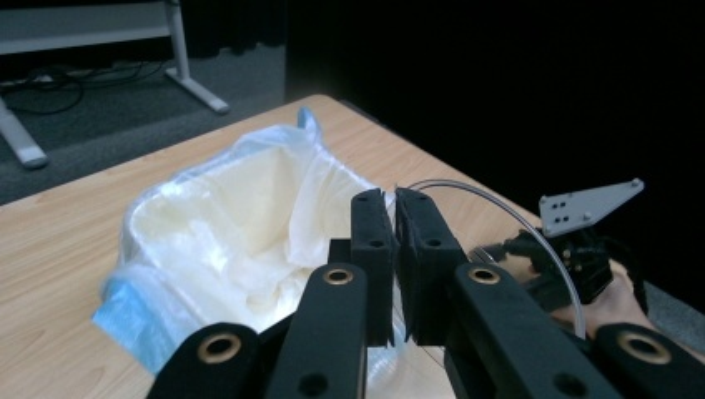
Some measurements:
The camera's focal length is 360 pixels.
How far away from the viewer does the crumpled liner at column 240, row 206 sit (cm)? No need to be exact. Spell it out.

thirty-one centimetres

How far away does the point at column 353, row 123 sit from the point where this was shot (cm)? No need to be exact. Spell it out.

sixty-five centimetres

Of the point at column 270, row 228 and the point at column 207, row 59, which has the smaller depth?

the point at column 270, row 228

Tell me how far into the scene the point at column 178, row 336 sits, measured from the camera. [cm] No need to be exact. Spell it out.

eighteen centimetres

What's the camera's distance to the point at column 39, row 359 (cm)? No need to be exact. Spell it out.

twenty-eight centimetres

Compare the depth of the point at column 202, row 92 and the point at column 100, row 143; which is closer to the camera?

the point at column 100, row 143

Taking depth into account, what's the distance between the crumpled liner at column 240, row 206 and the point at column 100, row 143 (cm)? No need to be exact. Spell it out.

one hundred thirty-seven centimetres

